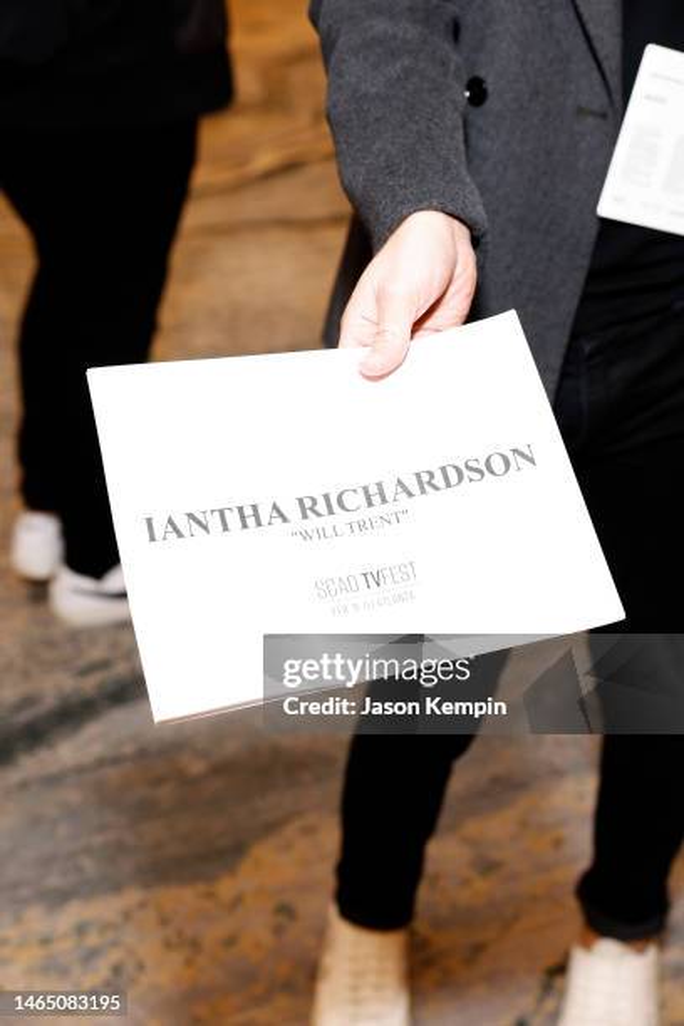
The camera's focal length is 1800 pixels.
1. Given the white card near <341, 503> and the white sneaker near <362, 976>, return the one closer to the camera.
The white card.
2. Does the white sneaker near <362, 976> measure less than 0.2 feet from side to side?
No.
3. Can you estimate how far the white card near <341, 503> is from the white sneaker near <362, 976>?
About 2.5 feet.
